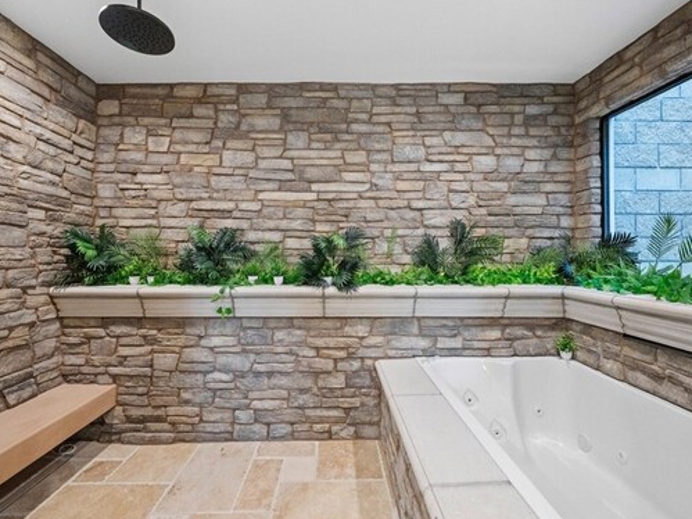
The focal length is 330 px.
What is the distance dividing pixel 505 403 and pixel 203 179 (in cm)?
274

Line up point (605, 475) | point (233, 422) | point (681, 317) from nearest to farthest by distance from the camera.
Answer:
1. point (681, 317)
2. point (605, 475)
3. point (233, 422)

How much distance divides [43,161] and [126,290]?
1.01m

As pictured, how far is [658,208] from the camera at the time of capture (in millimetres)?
2363

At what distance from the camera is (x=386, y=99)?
2.69 m

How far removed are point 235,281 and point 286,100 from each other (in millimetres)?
1503

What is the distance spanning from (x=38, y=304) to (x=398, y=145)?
110 inches

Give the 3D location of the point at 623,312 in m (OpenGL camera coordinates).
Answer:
(1.51, -0.29, -1.89)

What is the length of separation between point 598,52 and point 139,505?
3.96 meters

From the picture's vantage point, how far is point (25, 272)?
1.97 metres

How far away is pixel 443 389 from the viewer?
1864 millimetres

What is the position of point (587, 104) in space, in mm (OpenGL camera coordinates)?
(1834, 1187, -2604)

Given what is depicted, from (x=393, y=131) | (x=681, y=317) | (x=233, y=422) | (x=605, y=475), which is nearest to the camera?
(x=681, y=317)

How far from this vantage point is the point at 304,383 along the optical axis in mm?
2323

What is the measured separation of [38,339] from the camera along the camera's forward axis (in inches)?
81.2

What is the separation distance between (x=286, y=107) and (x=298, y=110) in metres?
0.10

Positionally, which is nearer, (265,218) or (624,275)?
(624,275)

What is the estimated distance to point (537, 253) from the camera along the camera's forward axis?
276 cm

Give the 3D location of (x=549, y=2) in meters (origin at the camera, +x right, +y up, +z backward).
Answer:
(1.12, 1.42, -1.86)

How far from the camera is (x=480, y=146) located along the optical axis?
274cm

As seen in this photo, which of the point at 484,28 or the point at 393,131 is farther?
the point at 393,131

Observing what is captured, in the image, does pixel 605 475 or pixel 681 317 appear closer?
pixel 681 317

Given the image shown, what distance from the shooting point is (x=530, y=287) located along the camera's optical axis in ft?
7.75
